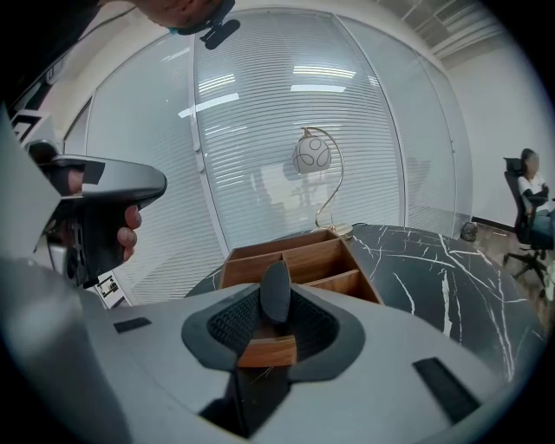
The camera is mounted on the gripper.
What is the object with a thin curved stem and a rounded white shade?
A table lamp

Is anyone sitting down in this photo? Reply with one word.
Yes

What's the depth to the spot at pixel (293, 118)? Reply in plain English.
Approximately 50.4 cm.

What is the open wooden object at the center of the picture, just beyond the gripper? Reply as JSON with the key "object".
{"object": "wooden organizer box"}

